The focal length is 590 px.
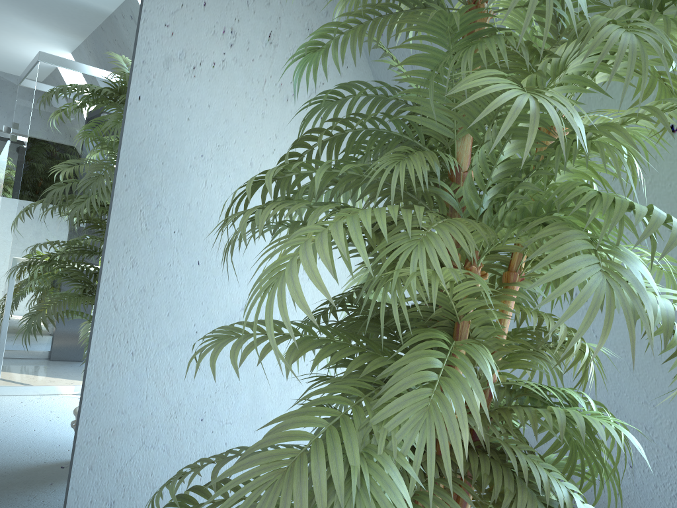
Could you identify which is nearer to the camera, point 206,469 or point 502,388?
point 502,388

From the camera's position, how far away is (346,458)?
28.9 inches

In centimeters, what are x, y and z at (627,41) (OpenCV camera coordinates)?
(33, -25, 68)

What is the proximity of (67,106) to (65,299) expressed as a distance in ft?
1.78

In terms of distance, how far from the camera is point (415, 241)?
0.78m

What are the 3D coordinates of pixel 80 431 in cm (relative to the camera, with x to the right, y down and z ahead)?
(-76, 52, 172)

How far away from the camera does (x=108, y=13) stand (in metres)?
1.68

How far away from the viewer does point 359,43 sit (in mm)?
1214

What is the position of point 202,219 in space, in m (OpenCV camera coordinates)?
(-0.43, -0.11, 1.88)

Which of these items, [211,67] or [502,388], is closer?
[502,388]

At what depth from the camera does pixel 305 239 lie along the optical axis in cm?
73

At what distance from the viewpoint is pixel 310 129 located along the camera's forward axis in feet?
3.56

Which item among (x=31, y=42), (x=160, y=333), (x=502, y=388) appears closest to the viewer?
(x=502, y=388)

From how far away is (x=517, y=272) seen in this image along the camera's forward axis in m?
1.03

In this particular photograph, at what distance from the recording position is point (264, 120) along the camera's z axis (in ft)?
6.46

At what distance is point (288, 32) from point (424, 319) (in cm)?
133

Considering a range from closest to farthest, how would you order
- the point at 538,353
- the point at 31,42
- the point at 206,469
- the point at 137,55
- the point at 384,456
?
the point at 384,456 → the point at 538,353 → the point at 31,42 → the point at 137,55 → the point at 206,469

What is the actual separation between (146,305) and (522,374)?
1.11 metres

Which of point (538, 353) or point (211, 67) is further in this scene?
point (211, 67)

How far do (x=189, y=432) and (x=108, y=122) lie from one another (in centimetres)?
101

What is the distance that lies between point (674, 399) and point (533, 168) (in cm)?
127

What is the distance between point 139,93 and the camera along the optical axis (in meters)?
1.73

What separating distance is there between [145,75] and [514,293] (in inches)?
50.3
